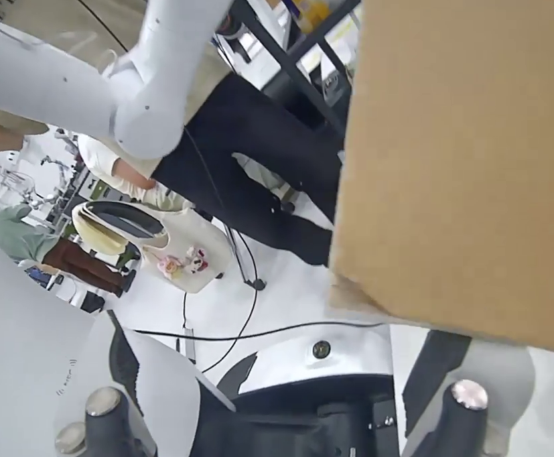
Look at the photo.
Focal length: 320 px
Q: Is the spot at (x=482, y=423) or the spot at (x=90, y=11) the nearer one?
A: The spot at (x=482, y=423).
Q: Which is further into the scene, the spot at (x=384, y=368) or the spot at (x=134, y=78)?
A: The spot at (x=384, y=368).
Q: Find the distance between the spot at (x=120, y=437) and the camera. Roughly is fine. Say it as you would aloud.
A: Seven centimetres.
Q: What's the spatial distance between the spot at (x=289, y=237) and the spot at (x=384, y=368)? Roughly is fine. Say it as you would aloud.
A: Sixty centimetres.
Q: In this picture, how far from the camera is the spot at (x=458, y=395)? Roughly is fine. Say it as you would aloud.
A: Seven centimetres.
